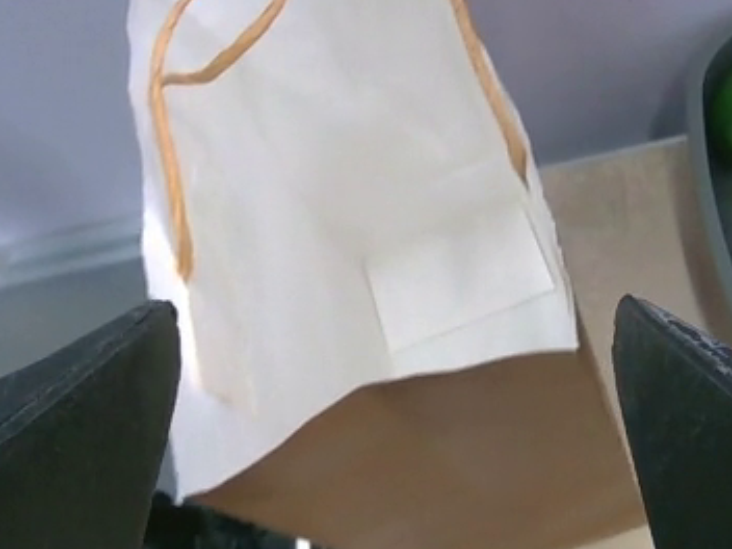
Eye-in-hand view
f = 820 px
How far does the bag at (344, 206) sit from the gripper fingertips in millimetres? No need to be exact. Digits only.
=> 294
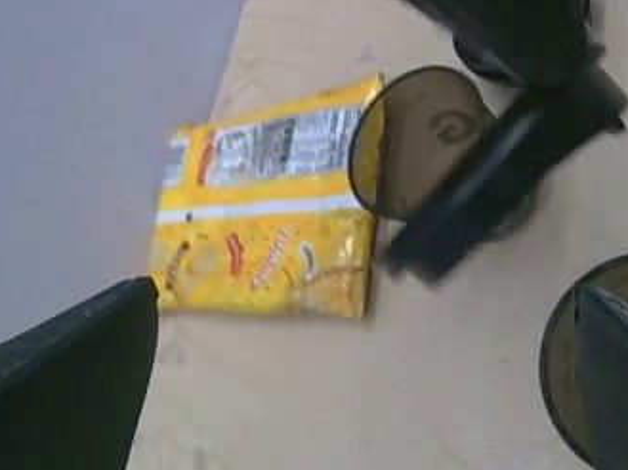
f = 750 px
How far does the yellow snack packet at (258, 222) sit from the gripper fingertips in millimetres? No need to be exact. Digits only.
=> 413
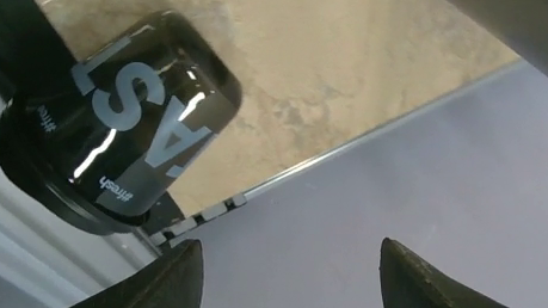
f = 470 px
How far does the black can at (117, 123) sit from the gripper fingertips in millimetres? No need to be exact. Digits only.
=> 112
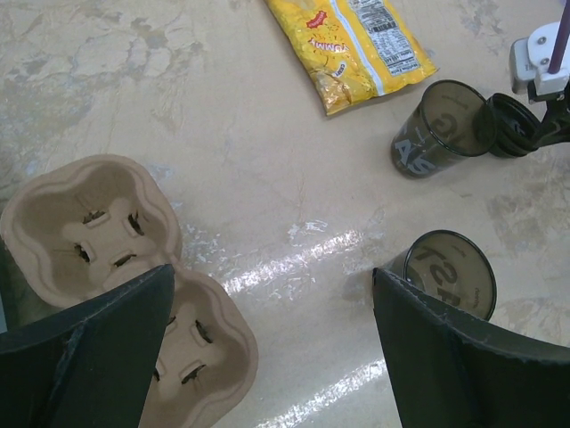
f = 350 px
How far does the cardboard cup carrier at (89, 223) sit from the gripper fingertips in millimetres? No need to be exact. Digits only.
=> 214
